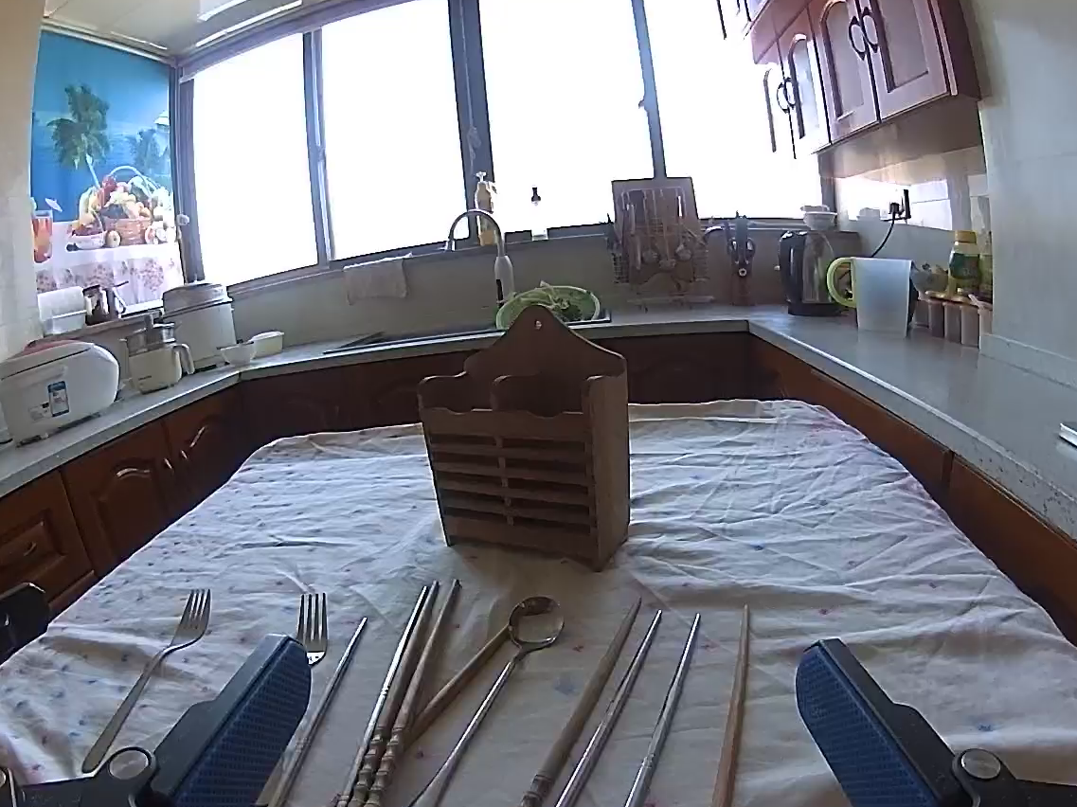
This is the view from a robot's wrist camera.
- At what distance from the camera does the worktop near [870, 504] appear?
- roughly 45.3 cm
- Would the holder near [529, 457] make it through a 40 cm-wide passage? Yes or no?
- yes
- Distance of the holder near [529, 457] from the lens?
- roughly 41.7 cm
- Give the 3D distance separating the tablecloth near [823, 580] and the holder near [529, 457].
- roughly 22.5 cm
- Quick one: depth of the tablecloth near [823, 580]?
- roughly 36.7 cm
